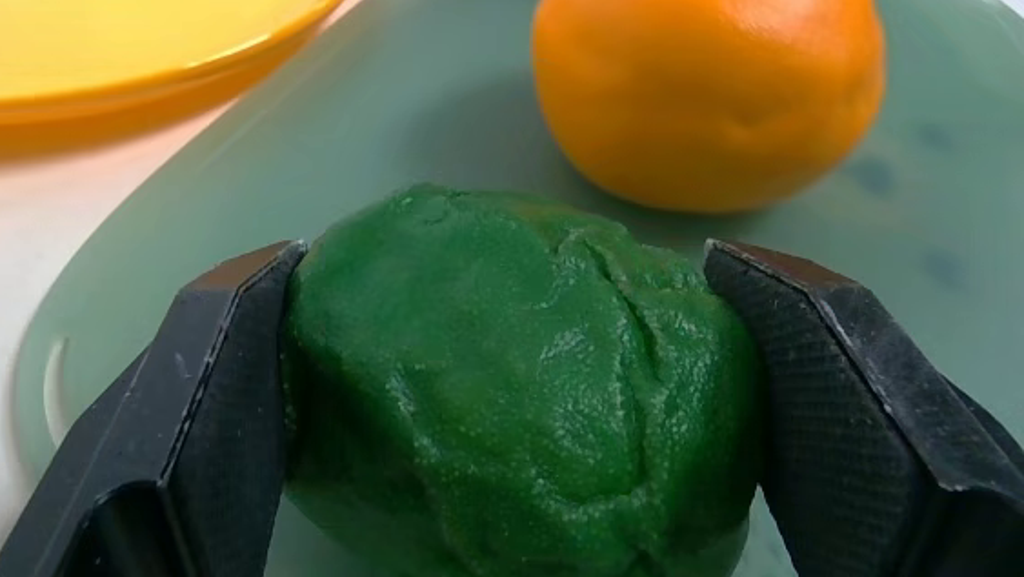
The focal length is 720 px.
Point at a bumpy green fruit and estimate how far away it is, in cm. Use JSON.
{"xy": [524, 401], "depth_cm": 7.3}
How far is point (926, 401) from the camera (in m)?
0.063
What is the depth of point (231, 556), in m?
0.069
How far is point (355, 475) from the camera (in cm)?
8.0
